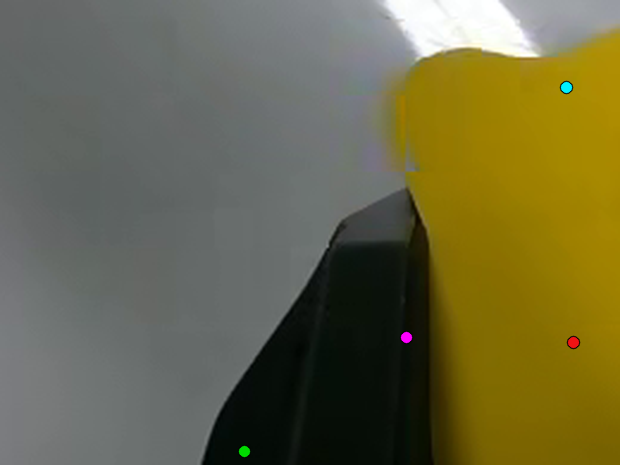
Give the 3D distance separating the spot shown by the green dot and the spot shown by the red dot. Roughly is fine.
3 cm

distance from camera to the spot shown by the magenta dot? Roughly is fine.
7 cm

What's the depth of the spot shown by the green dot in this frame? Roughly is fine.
7 cm

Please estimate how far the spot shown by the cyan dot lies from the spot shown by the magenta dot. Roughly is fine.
3 cm

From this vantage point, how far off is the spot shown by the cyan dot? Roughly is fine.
9 cm

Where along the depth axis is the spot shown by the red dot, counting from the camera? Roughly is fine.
8 cm

